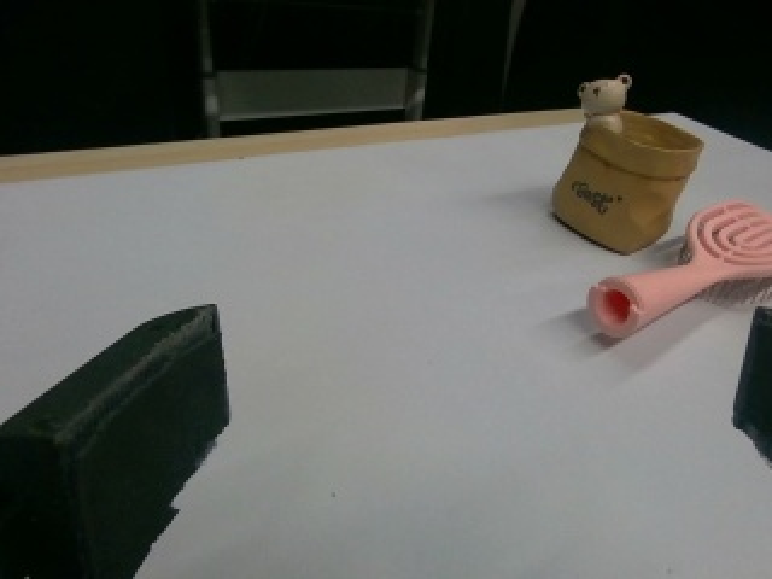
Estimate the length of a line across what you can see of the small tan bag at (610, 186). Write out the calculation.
Actual span ≈ 10.1 cm
Edge pixels: (587, 238), (643, 115)
Apparent span = sqrt((643 - 587)^2 + (238 - 115)^2) = 135 px
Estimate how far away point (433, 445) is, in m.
0.210
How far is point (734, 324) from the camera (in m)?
0.315
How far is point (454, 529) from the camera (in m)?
0.181
